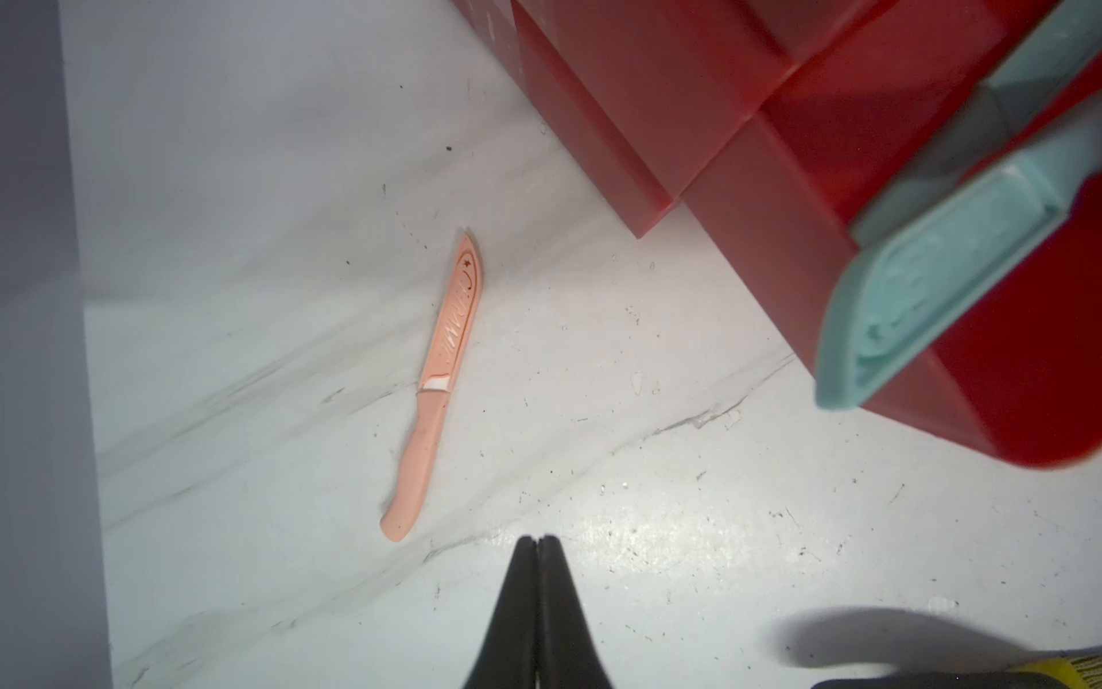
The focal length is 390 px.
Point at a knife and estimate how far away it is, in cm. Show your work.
Pixel: (465, 288)
Endpoints: (394, 540), (475, 248)
Size in the image = √((475 - 394)² + (540 - 248)²) = 303 px
Physical size ≈ 16.8 cm
Distance from the camera = focal length · physical size / size in the image = 390 · 16.8 / 303 = 21.6 cm
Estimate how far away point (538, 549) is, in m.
0.09
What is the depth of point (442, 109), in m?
0.22
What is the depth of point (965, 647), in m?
0.21
